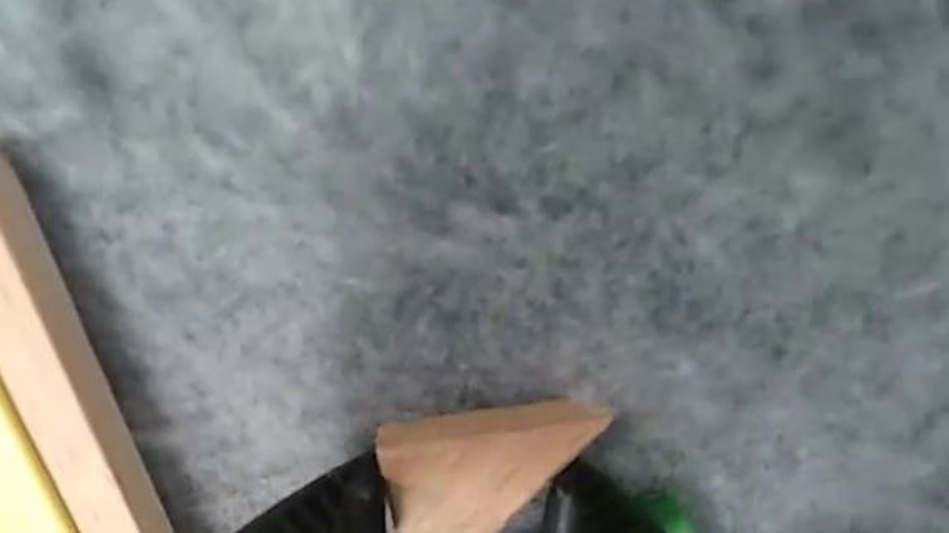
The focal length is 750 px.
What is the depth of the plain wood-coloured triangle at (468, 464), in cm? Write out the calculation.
Actual size ~ 1.9 cm
Edges: (424, 419), (515, 512)
Size in pixels = sqrt((515 - 424)**2 + (512 - 419)**2) = 130 px
Distance from the camera = focal length * actual size / size in pixels = 750 * 1.9 / 130 = 11.0 cm
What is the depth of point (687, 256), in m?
0.103
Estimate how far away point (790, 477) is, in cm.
11.9
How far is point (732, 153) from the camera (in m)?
0.096
